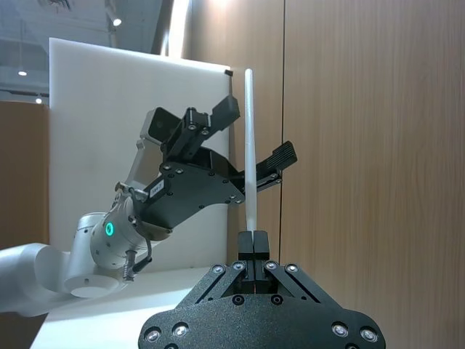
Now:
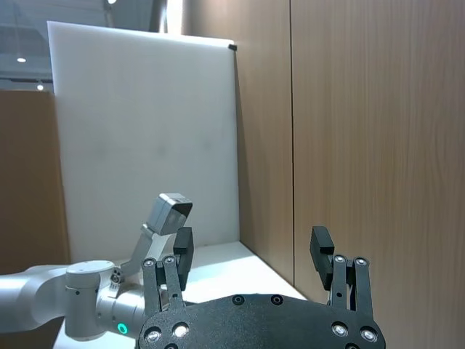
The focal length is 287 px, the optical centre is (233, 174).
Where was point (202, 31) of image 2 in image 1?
[201, 56]
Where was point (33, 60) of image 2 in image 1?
[34, 74]
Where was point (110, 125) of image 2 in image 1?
[103, 140]
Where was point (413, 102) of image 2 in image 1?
[396, 133]
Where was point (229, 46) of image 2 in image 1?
[226, 72]
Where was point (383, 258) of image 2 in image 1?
[366, 286]
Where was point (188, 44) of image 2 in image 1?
[186, 67]
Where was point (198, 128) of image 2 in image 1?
hidden
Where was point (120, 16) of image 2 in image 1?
[124, 37]
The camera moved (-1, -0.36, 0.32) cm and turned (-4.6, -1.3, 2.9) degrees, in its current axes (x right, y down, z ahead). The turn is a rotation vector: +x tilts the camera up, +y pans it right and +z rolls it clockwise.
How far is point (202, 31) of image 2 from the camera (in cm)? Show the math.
In image 1: (201, 56)
Lens distortion: small
Corrected for the turn = (201, 56) rotated by (4.6, 1.3, -2.9) degrees = (200, 30)
Parallax in x = 200 - 202 = -2 px, too small to triangulate
Estimated depth: about 126.4 cm
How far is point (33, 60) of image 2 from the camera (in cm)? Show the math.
In image 1: (34, 74)
Lens distortion: small
Corrected for the turn = (34, 74) rotated by (4.6, 1.3, -2.9) degrees = (32, 60)
Parallax in x = 32 - 33 = -1 px, too small to triangulate
Estimated depth: about 354.3 cm
